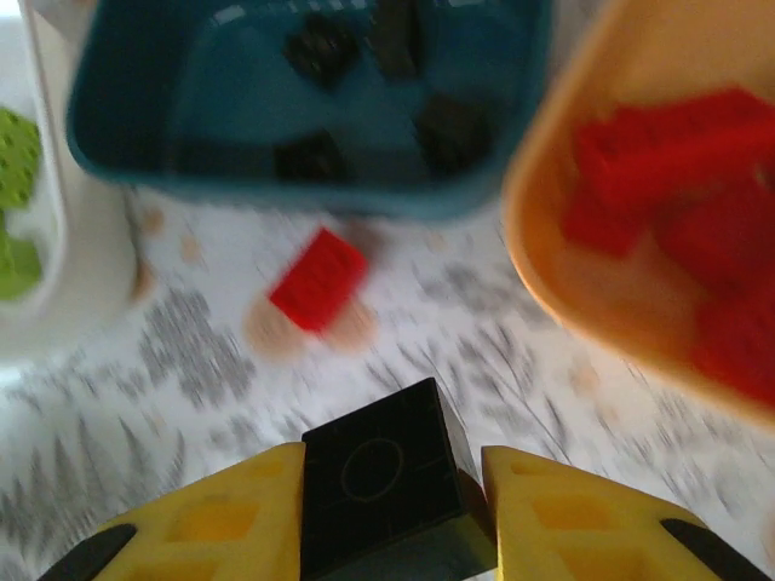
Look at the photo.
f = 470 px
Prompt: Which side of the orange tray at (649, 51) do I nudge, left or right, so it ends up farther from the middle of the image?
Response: left

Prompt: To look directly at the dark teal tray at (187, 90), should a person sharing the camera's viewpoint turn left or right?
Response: left

